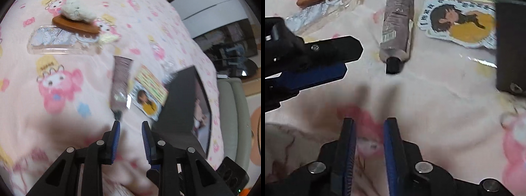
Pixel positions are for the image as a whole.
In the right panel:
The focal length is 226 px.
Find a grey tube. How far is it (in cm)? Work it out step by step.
Location: (398, 20)
Endpoints: (383, 21), (413, 25)
Size in the image = √((413 - 383)² + (25 - 21)²) = 30 px
True size ≈ 3.4 cm
Depth = focal length × true size / size in the image = 226 × 3.4 / 30 = 25.6 cm
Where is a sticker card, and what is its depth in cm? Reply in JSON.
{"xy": [461, 6], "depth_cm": 22.0}
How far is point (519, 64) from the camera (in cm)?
12.5
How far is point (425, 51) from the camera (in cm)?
21.8
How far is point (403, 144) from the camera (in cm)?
10.0
